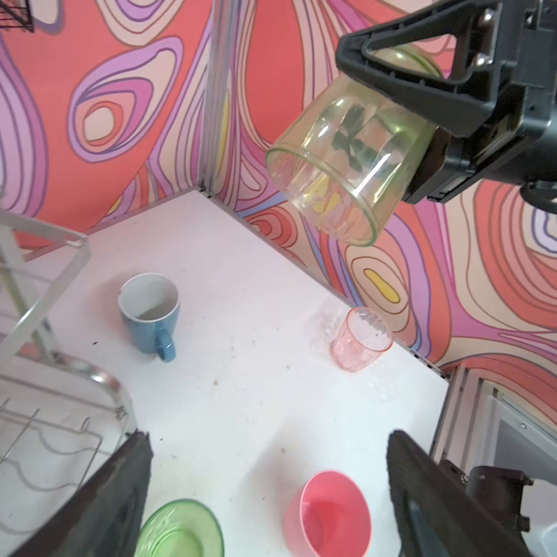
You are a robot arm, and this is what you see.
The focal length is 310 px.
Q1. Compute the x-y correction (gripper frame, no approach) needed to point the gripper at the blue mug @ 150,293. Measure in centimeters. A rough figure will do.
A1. 18 centimeters to the left / 15 centimeters down

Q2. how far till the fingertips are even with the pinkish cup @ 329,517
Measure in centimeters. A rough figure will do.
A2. 16 centimeters

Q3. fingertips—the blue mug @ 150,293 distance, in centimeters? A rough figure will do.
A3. 43 centimeters

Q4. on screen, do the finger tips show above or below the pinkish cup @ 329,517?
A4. above

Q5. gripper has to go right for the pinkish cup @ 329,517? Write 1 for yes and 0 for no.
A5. 1

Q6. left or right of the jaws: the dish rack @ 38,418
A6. left

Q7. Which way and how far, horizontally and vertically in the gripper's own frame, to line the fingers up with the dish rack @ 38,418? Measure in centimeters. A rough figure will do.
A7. 29 centimeters to the left / 25 centimeters down

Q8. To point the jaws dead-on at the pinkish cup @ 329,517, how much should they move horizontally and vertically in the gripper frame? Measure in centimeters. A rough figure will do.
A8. 8 centimeters to the right / 34 centimeters down

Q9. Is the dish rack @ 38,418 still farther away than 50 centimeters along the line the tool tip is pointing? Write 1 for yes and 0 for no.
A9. 0

